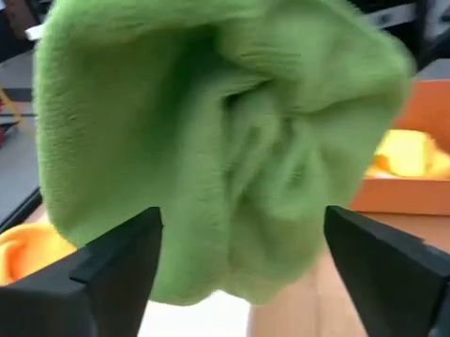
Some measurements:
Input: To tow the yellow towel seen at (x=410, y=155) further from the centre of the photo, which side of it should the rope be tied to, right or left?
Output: right
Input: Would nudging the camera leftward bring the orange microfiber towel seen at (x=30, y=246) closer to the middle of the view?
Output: yes
